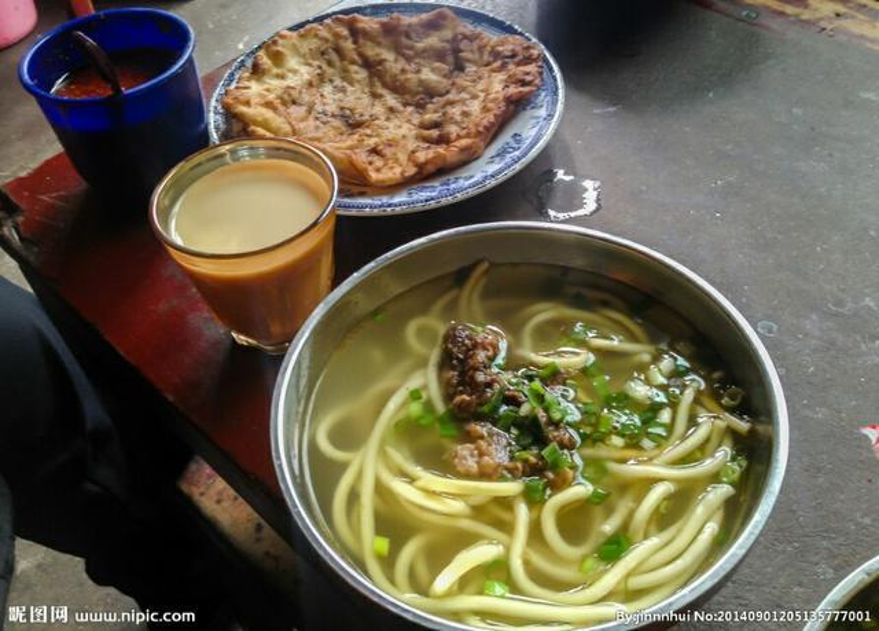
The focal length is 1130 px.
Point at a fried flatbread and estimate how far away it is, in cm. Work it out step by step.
Pixel: (387, 91)
Endpoints: (223, 99), (539, 85)
Size in pixels = √((539 − 223)² + (99 − 85)²) = 316 px
Actual size ≈ 17.8 cm
Depth = focal length × actual size ÷ size in pixels = 1130 × 17.8 ÷ 316 = 63.7 cm
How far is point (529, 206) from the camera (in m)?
0.595
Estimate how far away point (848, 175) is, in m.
0.612
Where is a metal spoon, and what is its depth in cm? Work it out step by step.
Pixel: (99, 61)
Endpoints: (76, 30), (121, 92)
Size in pixels = √((121 − 76)² + (92 − 30)²) = 77 px
Actual size ≈ 3.7 cm
Depth = focal length × actual size ÷ size in pixels = 1130 × 3.7 ÷ 77 = 54.3 cm
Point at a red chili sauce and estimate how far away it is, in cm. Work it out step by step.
Pixel: (124, 68)
Endpoints: (52, 92), (175, 55)
Size in pixels = √((175 − 52)² + (92 − 55)²) = 128 px
Actual size ≈ 6.7 cm
Depth = focal length × actual size ÷ size in pixels = 1130 × 6.7 ÷ 128 = 59.1 cm
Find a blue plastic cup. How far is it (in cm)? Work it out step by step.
Pixel: (131, 116)
Endpoints: (84, 18), (158, 180)
Size in pixels = √((158 − 84)² + (180 − 18)²) = 178 px
Actual size ≈ 9.0 cm
Depth = focal length × actual size ÷ size in pixels = 1130 × 9.0 ÷ 178 = 57.1 cm
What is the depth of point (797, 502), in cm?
47.8
